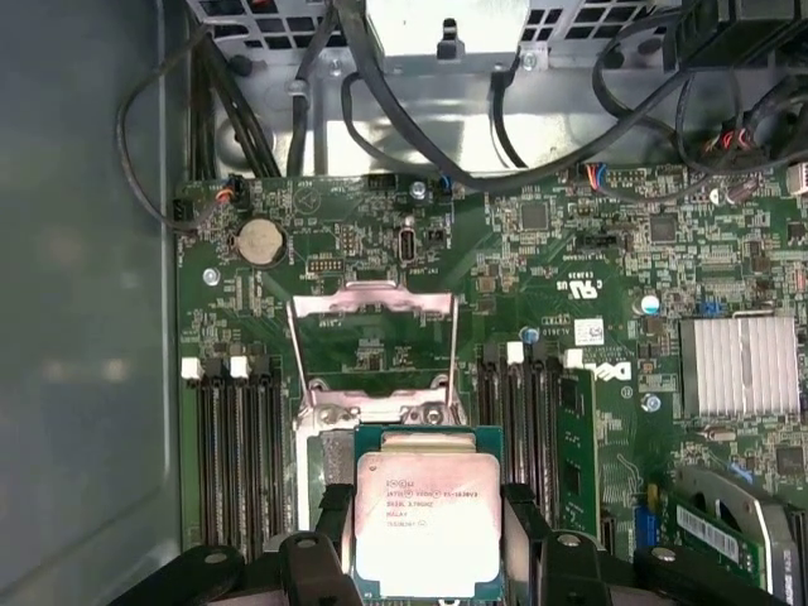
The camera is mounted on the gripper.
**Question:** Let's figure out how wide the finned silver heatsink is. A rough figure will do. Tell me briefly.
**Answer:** To fit around the finned silver heatsink, the fingers should spread 47 millimetres.

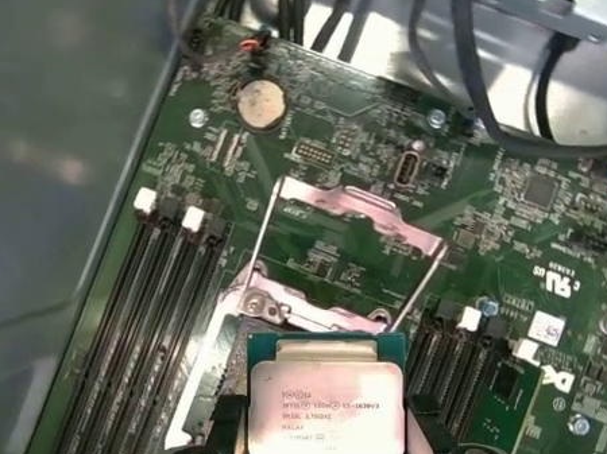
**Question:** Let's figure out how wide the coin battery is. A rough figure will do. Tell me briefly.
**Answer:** To fit around the coin battery, the fingers should spread 21 millimetres.

